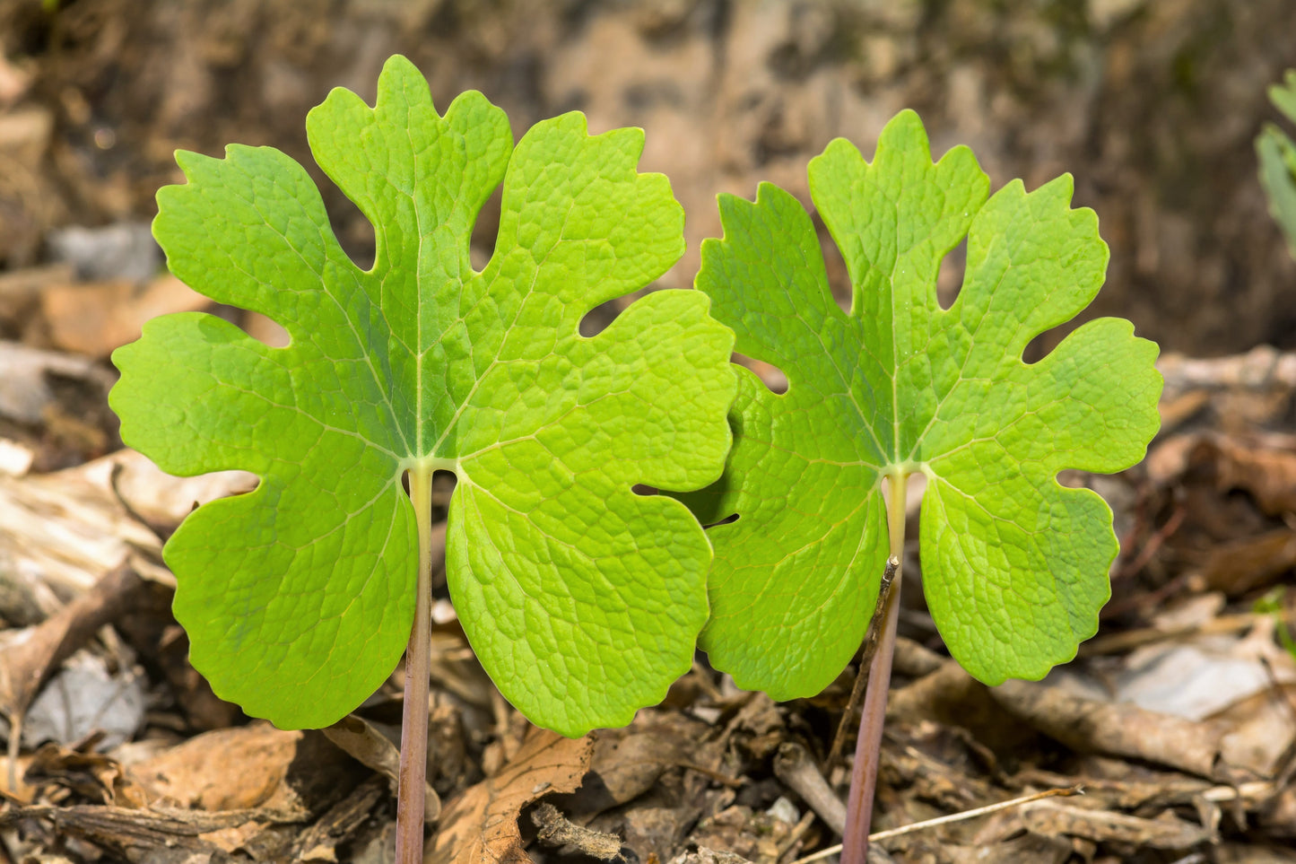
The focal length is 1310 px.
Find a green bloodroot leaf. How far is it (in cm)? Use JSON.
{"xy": [433, 405], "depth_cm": 23.9}
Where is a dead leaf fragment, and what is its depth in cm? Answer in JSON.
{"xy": [1115, 728], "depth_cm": 32.7}
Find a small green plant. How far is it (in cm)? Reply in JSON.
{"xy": [917, 423], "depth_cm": 25.4}
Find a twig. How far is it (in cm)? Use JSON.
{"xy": [862, 665], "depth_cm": 25.7}
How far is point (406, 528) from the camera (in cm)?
23.7
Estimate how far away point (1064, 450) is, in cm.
24.4
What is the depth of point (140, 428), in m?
0.21
